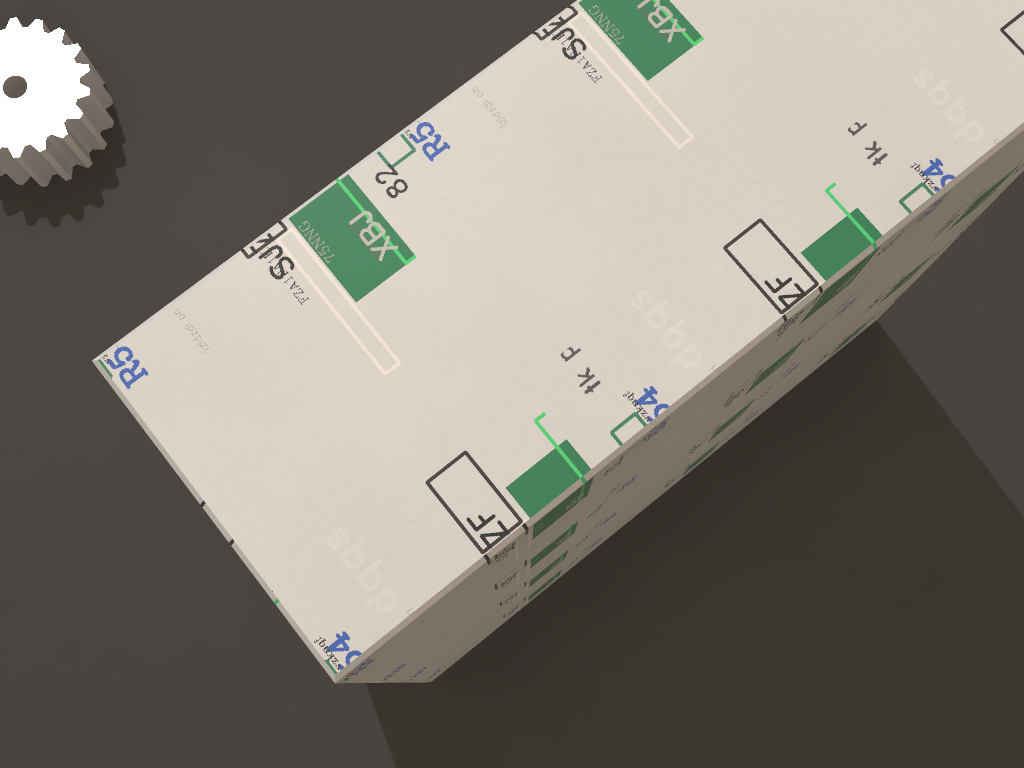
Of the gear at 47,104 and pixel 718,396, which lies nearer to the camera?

pixel 718,396

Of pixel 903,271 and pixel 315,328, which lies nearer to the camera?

pixel 315,328

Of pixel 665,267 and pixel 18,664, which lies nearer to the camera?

pixel 665,267

